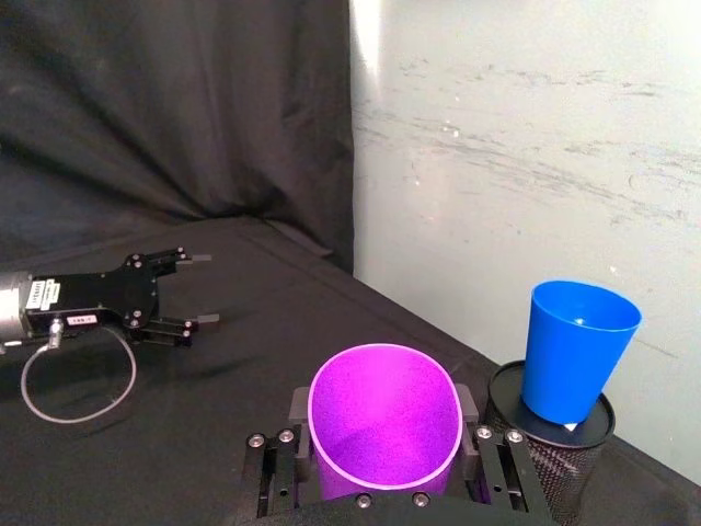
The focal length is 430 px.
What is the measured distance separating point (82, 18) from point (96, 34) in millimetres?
24

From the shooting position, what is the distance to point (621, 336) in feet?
0.802

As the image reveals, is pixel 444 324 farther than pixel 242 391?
Yes

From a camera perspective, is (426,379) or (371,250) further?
(371,250)

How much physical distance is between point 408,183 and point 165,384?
2.106ft

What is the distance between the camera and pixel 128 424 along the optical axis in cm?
39.5

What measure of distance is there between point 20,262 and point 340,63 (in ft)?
2.154

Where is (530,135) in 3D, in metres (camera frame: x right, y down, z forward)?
(0.282, -0.200, 0.669)

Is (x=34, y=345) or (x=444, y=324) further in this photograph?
(x=444, y=324)

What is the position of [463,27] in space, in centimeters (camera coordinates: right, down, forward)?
(19.0, -39.4, 71.5)

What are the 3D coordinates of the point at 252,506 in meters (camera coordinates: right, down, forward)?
(-0.027, 0.066, 0.116)

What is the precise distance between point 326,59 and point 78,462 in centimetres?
74.2

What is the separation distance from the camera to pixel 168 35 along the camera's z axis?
66.6cm

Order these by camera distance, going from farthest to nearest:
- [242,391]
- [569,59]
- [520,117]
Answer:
1. [520,117]
2. [569,59]
3. [242,391]

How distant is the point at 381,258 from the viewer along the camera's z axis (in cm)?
105.7

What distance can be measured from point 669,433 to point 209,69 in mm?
901

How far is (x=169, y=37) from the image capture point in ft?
2.190

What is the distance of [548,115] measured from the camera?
639mm

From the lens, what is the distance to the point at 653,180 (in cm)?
55.1

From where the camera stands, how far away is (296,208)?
2.792 feet

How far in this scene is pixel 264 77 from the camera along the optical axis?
29.60 inches

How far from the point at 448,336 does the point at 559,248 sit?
280 mm

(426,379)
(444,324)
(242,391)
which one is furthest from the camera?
(444,324)
